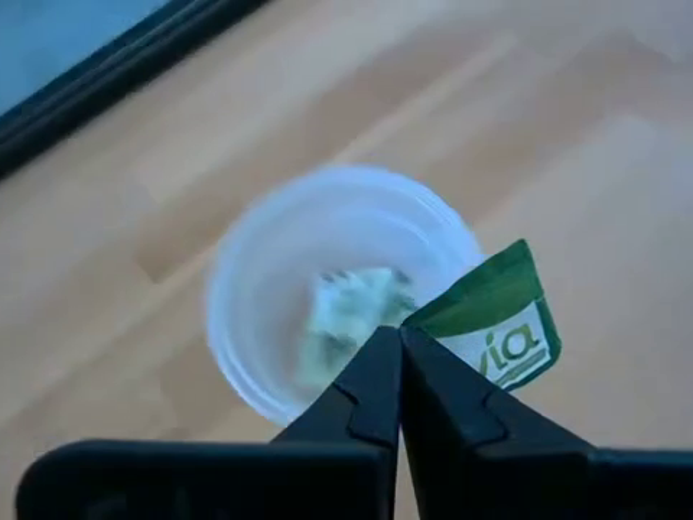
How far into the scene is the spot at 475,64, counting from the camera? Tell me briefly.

Its depth is about 31.7 centimeters.

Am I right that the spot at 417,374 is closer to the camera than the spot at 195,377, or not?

yes

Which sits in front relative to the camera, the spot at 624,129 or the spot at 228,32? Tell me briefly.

The spot at 624,129 sits closer.

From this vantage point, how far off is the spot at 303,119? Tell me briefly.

I'd estimate 31.4 centimeters.

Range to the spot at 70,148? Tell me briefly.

32.7 centimeters or so.

